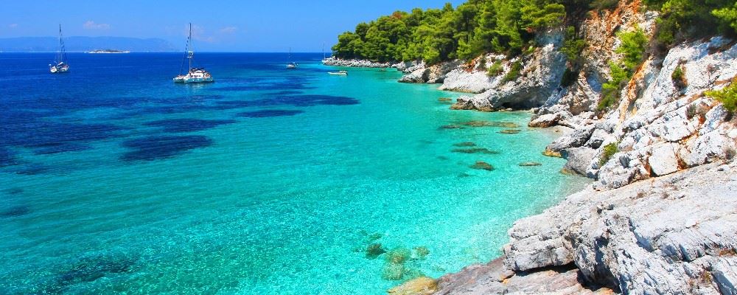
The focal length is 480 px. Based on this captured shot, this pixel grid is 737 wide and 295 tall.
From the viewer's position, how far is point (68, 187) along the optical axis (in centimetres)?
2244

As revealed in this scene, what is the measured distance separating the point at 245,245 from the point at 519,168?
1510 cm

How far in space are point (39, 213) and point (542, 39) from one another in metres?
42.9

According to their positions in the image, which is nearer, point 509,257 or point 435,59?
point 509,257

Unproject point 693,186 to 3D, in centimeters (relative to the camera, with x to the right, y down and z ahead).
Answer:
(728, 88, 1066)

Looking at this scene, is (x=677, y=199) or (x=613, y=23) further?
(x=613, y=23)

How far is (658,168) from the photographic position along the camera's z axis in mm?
14039

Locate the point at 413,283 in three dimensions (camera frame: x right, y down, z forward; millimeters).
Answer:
(1332, 3996, 14016)

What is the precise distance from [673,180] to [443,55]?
67942 mm

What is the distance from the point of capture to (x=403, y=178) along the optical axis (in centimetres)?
2430

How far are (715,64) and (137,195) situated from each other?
25.2 metres

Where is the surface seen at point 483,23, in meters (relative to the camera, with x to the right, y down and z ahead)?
(14.97, -16.12, 62.28)

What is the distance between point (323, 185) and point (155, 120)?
26.2m

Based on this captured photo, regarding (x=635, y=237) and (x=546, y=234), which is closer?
(x=635, y=237)

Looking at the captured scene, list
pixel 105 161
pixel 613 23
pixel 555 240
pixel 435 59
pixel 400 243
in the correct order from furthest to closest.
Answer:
pixel 435 59 → pixel 613 23 → pixel 105 161 → pixel 400 243 → pixel 555 240

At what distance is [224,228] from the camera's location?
17.9 m

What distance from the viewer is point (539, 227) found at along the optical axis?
13.6 m

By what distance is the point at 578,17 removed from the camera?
4097cm

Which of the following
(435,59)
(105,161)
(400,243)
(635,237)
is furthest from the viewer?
(435,59)

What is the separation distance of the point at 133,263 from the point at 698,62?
2325 cm

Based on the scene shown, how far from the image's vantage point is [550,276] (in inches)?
450

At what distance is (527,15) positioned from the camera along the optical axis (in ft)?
154

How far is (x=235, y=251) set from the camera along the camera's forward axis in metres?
16.1
